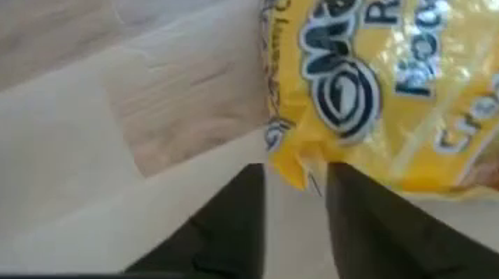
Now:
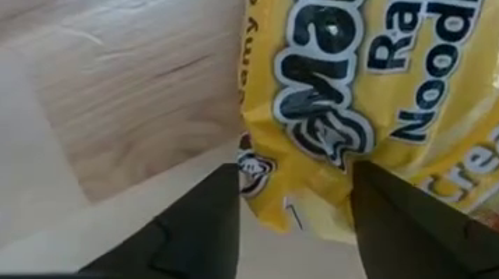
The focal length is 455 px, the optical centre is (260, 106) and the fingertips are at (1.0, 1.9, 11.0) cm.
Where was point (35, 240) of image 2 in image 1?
[100, 207]
